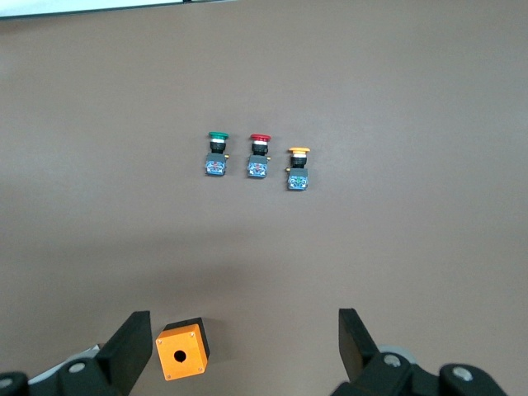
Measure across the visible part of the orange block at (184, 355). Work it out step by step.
Physical size ≈ 9.4 cm
Endpoints: (177, 323), (189, 375)
Apparent size = √((189 - 177)² + (375 - 323)²) = 53 px
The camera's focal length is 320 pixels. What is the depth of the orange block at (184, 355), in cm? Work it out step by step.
Depth = focal length · physical size / apparent size = 320 · 9.4 / 53 = 56.8 cm
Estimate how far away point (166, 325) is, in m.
0.62
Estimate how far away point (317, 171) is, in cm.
60.7
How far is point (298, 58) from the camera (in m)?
0.60
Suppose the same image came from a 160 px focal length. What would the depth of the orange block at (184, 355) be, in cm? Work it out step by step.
Depth = focal length · physical size / apparent size = 160 · 9.4 / 53 = 28.4 cm
